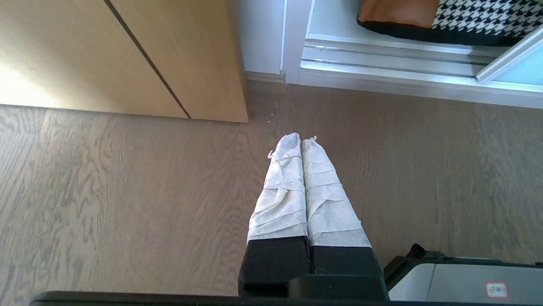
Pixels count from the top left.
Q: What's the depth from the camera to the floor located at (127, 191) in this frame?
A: 70.5 centimetres.
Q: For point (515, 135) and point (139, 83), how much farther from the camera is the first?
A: 20.5 centimetres.
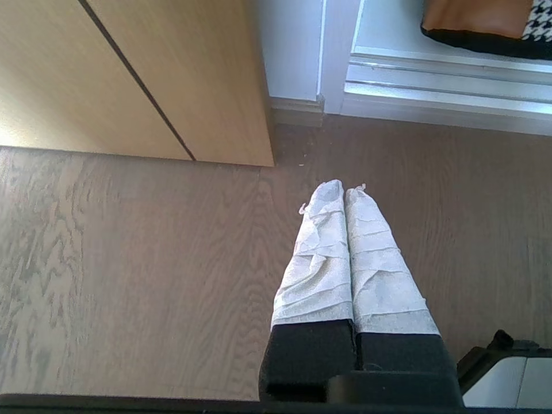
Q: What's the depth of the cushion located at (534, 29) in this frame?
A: 62.7 centimetres.
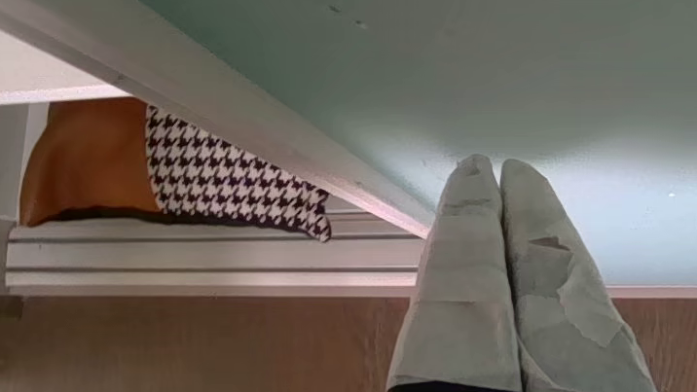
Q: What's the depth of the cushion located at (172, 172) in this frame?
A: 76.9 centimetres.
